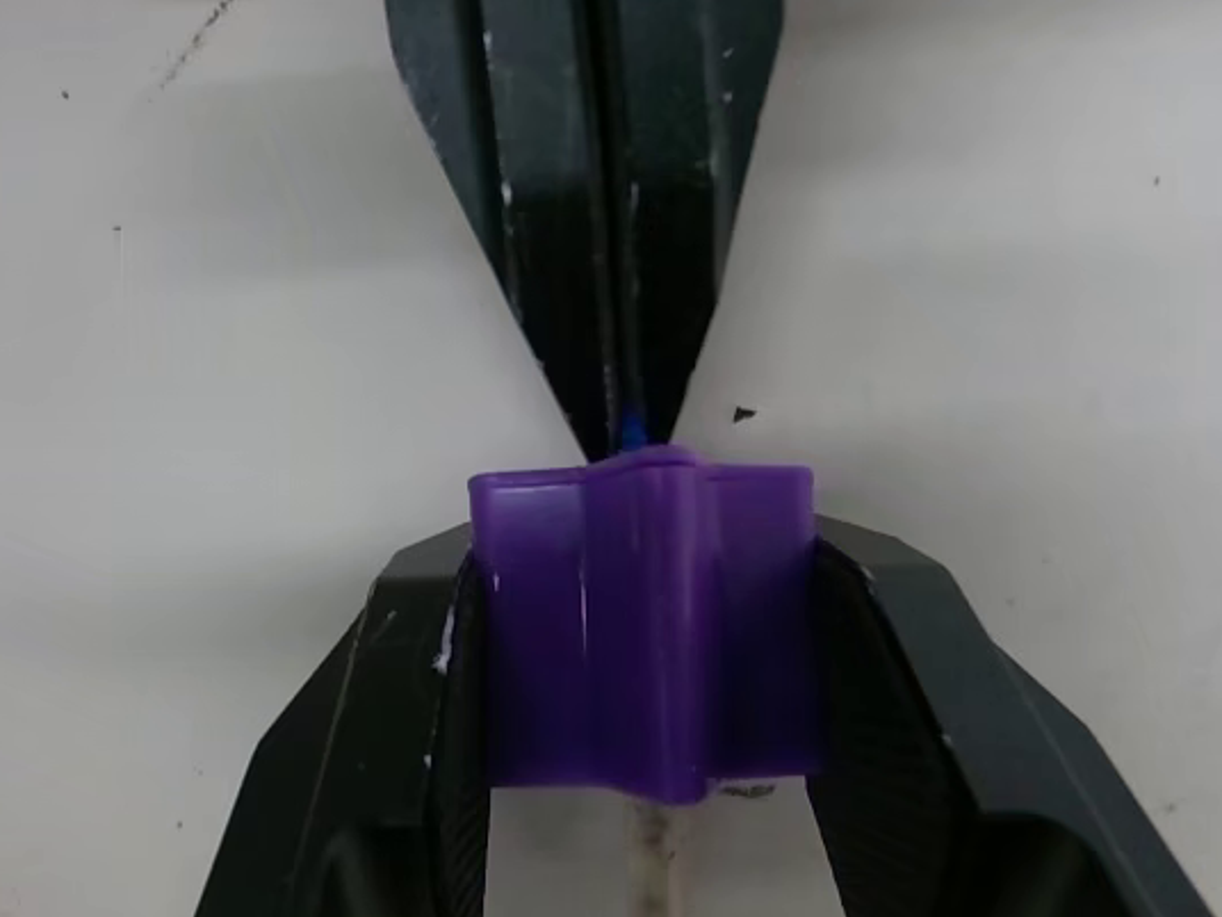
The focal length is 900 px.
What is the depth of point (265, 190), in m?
0.110
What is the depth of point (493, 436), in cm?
10.3
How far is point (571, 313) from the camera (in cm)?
8.3
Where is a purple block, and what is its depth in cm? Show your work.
Pixel: (639, 623)
Opposite edges: (641, 451), (656, 802)
Size in pixels = sqrt((656 - 641)**2 + (802 - 451)**2) = 351 px
Actual size ~ 3.0 cm
Distance from the camera = focal length * actual size / size in pixels = 900 * 3.0 / 351 = 7.7 cm
